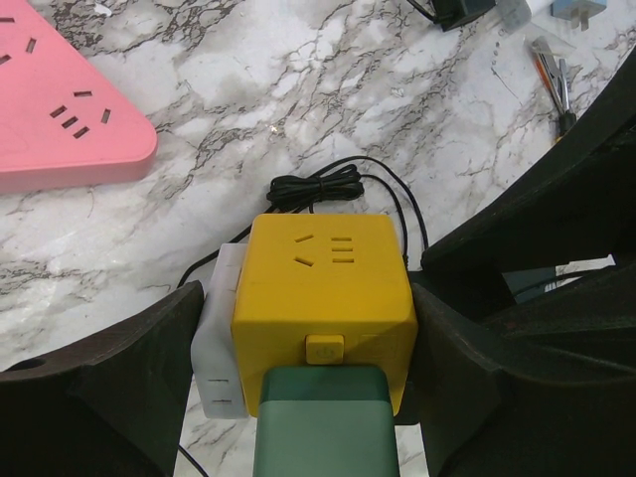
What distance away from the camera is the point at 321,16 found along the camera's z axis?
263 mm

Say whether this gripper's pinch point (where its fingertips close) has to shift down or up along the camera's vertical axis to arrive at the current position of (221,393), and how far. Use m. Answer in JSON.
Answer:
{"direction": "down", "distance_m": 0.035}

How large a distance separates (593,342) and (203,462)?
22.0cm

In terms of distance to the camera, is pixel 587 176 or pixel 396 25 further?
pixel 396 25

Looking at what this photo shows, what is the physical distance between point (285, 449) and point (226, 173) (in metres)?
0.17

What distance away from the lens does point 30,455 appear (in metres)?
0.06

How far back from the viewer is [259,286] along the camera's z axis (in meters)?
0.13

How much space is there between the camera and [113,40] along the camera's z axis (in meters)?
0.22

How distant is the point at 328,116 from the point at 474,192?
0.443ft

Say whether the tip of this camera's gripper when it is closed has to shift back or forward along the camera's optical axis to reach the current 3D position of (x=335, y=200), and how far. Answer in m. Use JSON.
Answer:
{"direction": "forward", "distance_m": 0.111}

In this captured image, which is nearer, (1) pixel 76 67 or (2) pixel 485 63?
(1) pixel 76 67

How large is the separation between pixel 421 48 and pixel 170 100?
7.45 inches

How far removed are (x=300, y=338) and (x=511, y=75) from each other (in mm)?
317

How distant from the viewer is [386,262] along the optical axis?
5.45 inches

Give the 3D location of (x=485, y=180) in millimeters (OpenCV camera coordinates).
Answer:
(134, -51, 317)

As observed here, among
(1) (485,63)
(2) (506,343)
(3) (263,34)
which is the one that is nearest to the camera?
(2) (506,343)

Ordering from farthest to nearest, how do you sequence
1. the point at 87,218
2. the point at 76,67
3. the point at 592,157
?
1. the point at 87,218
2. the point at 76,67
3. the point at 592,157

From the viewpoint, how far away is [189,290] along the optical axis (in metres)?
0.14

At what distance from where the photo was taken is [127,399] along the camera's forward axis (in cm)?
9.4

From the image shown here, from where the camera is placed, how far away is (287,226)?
15.5cm

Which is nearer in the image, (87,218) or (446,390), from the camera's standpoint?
(446,390)

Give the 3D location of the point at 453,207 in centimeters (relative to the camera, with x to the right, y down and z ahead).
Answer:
(10.4, -2.8, 30.4)

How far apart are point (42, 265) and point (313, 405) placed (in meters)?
0.17

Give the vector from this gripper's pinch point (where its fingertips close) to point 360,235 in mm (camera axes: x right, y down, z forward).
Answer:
(22, -22, 2)

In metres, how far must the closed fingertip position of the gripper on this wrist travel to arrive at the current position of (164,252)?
0.12

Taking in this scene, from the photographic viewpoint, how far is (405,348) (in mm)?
124

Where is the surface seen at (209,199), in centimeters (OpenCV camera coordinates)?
(-6.8, -2.7, 23.6)
